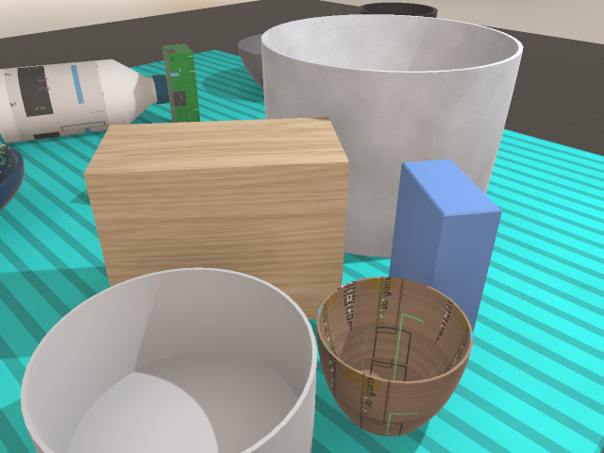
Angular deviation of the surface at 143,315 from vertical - 1°
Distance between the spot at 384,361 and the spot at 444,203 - 3 inches
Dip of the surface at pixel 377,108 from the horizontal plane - 89°
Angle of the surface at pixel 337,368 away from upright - 2°
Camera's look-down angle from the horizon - 32°
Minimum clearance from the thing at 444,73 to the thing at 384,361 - 3 inches
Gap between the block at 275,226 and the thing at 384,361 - 1 inch
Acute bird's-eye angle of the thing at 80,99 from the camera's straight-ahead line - 67°
